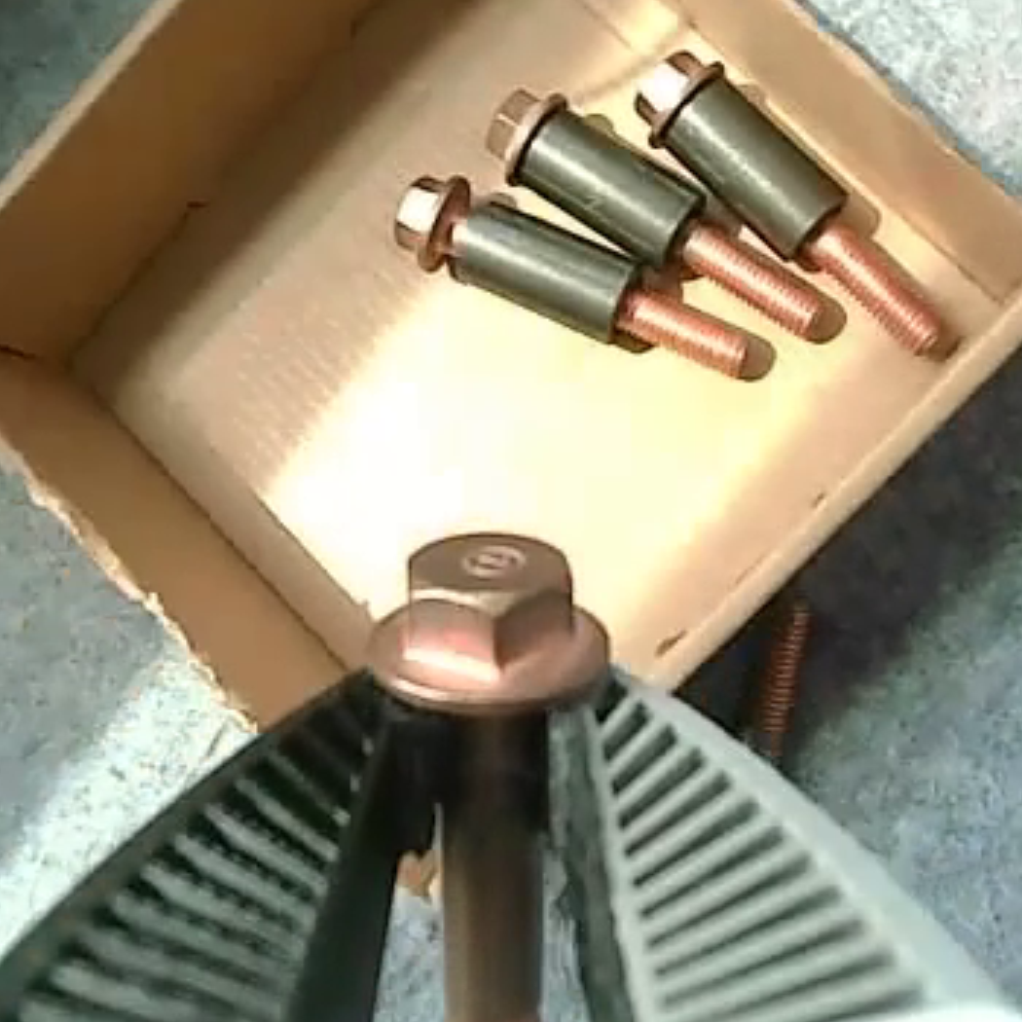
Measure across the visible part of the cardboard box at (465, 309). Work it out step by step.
Real span: about 15.4 cm
Edge pixels: (141, 20), (774, 586)
Apparent span = sqrt((774 - 141)^2 + (586 - 20)^2) = 849 px
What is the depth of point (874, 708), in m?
0.26
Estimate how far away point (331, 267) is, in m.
0.29
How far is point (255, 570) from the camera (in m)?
0.29
